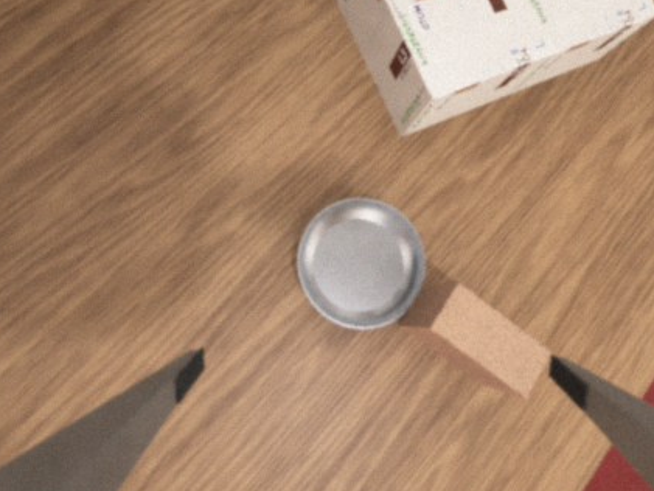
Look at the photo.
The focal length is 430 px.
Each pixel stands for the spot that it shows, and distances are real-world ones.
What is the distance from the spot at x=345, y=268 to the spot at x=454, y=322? 89 mm.
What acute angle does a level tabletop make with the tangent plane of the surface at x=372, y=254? 0°.
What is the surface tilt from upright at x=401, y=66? 0°.
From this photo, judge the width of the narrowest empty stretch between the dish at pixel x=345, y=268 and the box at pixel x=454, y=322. 4 mm.
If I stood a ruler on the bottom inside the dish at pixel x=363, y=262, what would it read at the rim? 14 mm.
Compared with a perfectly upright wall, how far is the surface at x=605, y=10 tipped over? 90°.
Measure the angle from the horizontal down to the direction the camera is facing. 77°.
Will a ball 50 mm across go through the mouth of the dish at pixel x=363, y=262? Yes.
